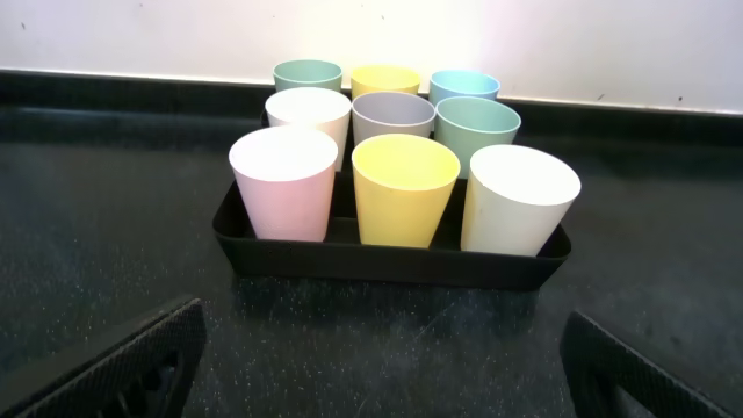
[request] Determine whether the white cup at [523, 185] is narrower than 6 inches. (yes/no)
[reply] Yes
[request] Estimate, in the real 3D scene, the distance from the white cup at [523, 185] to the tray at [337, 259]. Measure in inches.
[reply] 5.7 inches
